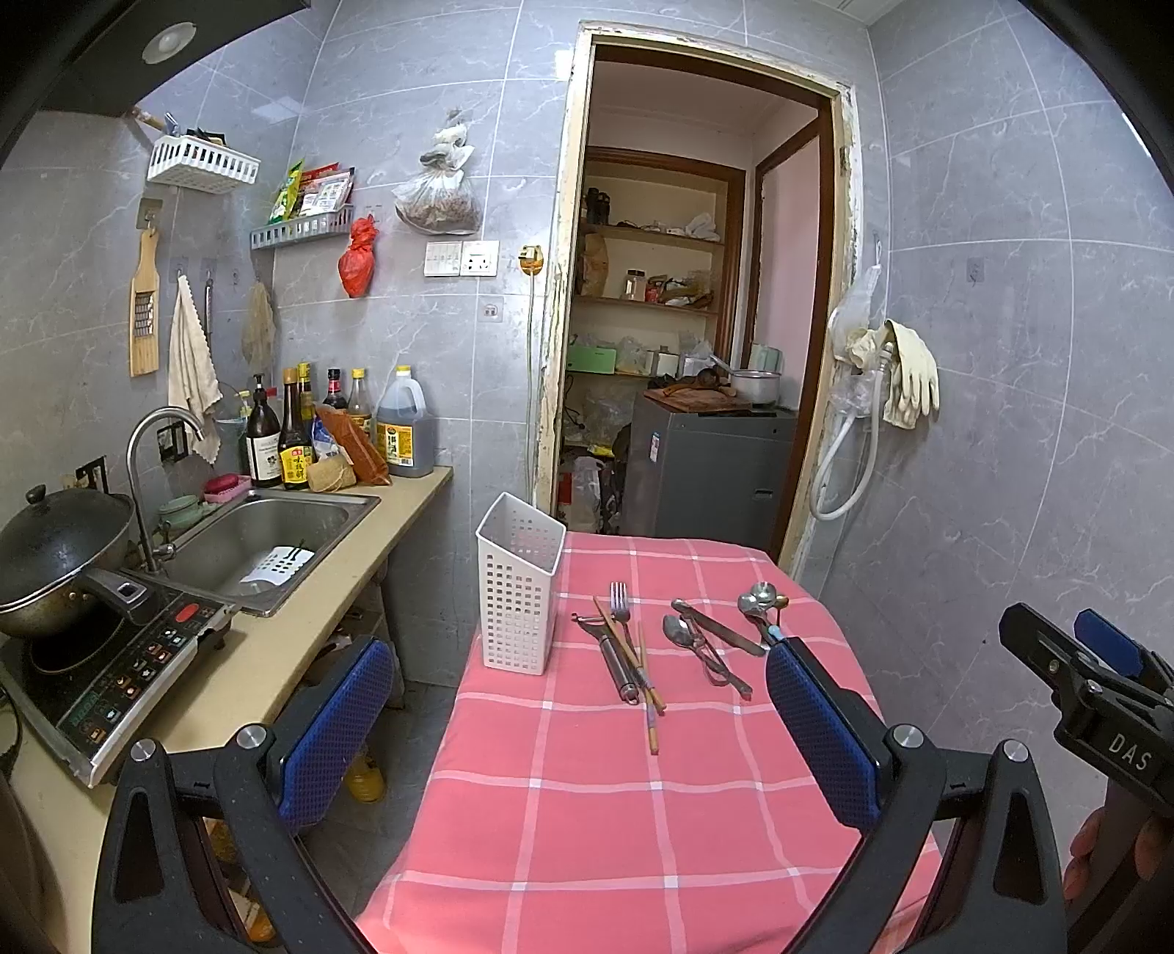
**Question:** Next: the sink or the doorway, which is closer to the camera?
**Answer:** The sink is closer.

**Question:** Does a 10 cm opening suffice to grasp the white perforated utensil holder across its width? Write 1 for yes and 0 for no.
**Answer:** 1

**Question:** Which would the camera see as farther away: the pink checked tablecloth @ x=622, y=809 or the spoon?
**Answer:** The spoon is the farther one.

**Question:** How much does the white perforated utensil holder measure along its longest side?
**Answer:** It's 19.1 cm long.

**Question:** The pink checked tablecloth from the fork @ x=622, y=596, distance?
**Answer:** roughly 33.5 cm

